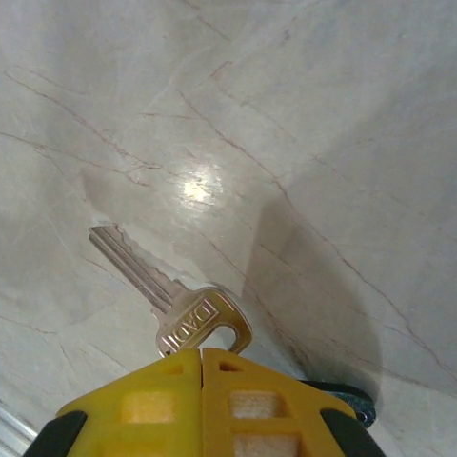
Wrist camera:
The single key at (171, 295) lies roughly 0.024 m from the fingertips.
